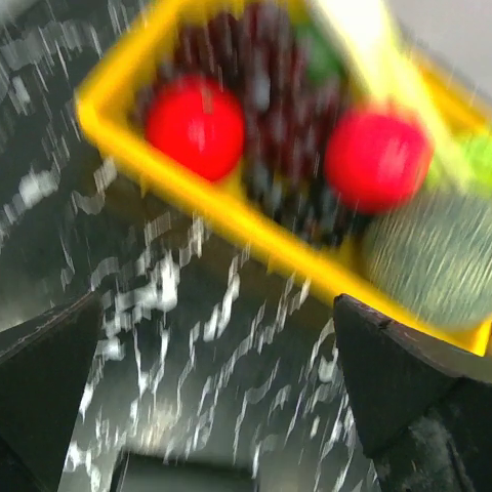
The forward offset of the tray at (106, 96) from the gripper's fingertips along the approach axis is 18.3 centimeters.
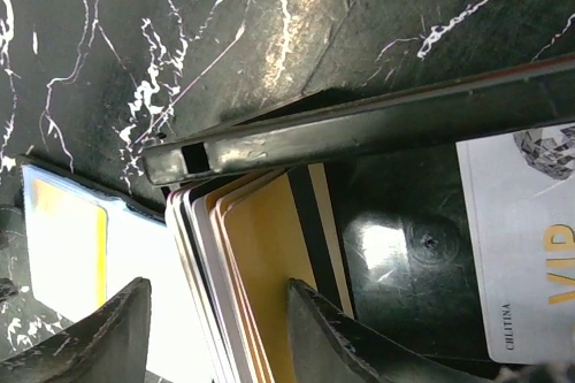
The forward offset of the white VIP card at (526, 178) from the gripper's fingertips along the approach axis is 2.1 centimeters.
